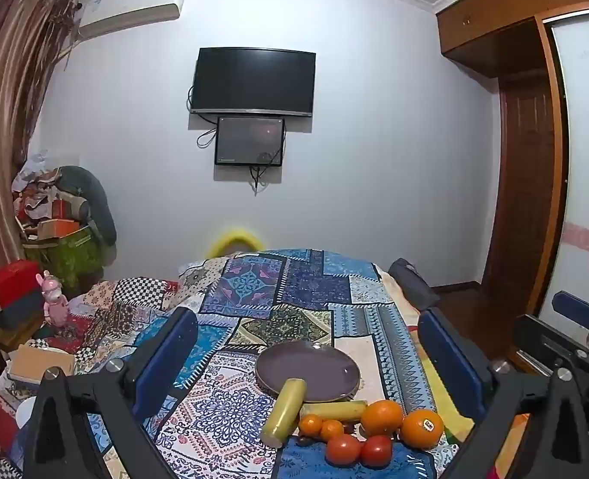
Prompt: Looking at this photo, is the stickered orange at pixel (422,428) or the patchwork blue-patterned cloth at pixel (230,421) farther from where the picture was taken?
Response: the patchwork blue-patterned cloth

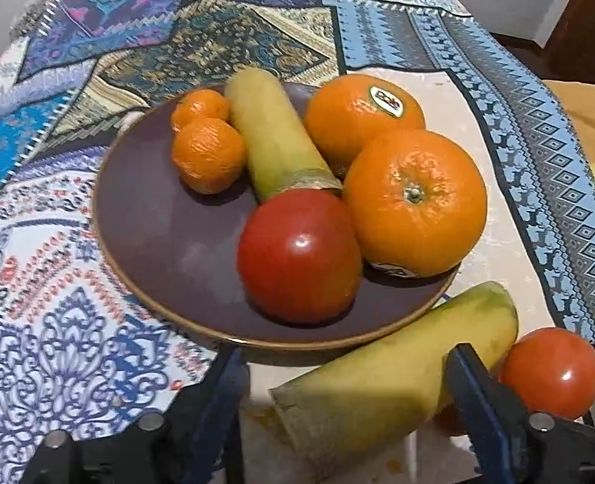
Prompt: Looking at this photo, is the loose tomato at pixel (552,371) or the patchwork cloth at pixel (57,348) farther from where the picture was taken?
Response: the patchwork cloth

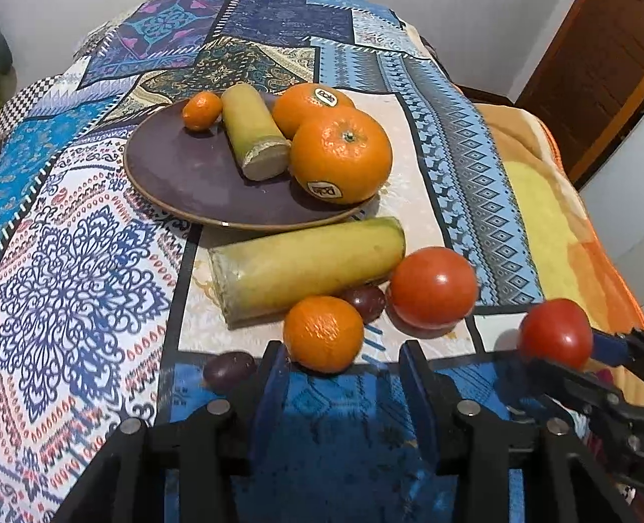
Prompt: Looking at this photo, is the mandarin at pixel (323,333) or the point at (284,186) farther from where the picture was taken?
Response: the point at (284,186)

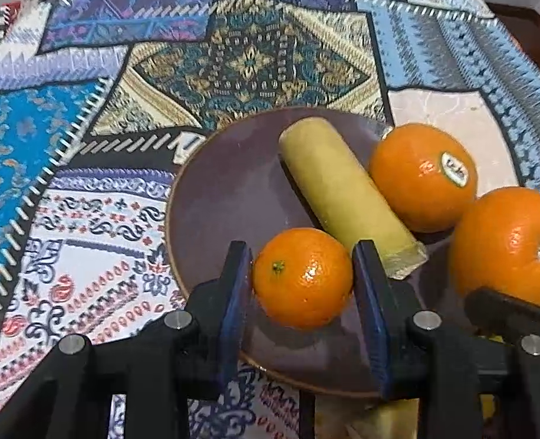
Prompt: Looking at this photo, is the patchwork bedspread at pixel (9,157) or the stickered orange at pixel (423,177) farther from where the picture was taken?
Response: the patchwork bedspread

